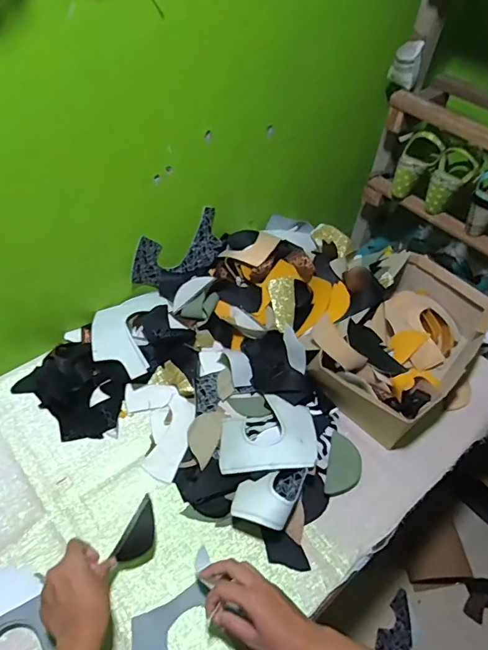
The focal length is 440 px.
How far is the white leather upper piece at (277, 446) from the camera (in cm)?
70.7
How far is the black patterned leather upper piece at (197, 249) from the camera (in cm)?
86.5
